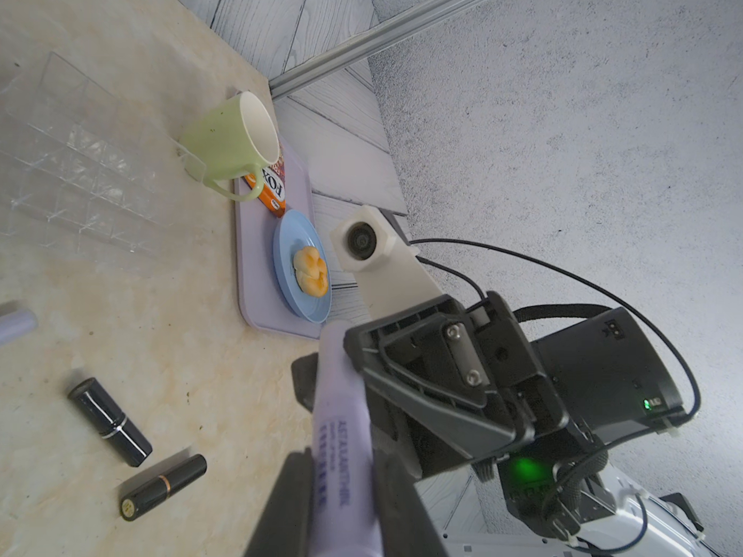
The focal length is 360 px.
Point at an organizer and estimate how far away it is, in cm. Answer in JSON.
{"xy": [67, 179], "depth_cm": 30.1}
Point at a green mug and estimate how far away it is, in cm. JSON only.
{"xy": [228, 141], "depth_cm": 41.2}
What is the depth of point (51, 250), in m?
0.276
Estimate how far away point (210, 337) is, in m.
0.422
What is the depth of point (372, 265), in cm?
20.7
